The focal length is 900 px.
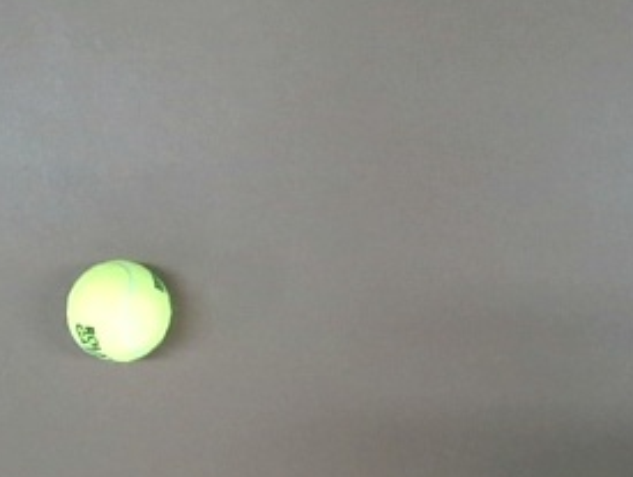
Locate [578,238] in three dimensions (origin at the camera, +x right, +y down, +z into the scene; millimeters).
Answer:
(184, 1, 634)

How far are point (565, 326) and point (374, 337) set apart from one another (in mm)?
136

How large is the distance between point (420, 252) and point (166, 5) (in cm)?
24.3

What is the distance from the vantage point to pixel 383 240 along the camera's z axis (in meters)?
0.63

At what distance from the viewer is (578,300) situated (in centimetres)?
63.6

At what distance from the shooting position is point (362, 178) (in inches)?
24.67

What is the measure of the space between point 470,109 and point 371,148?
7.3 centimetres

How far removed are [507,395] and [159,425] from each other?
0.25 meters

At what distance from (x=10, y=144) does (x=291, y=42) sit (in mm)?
207

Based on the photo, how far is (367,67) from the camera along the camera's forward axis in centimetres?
62.4

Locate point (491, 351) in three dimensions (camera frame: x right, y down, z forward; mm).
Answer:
(124, 81, 635)

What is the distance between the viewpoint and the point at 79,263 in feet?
2.04

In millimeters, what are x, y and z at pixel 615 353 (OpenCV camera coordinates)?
(213, 83, 638)

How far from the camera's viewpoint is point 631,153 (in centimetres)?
63.3

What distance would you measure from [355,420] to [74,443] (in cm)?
20.2

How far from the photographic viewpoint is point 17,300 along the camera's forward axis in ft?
2.04

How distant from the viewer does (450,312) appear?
63.2cm

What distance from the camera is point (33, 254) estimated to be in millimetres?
620
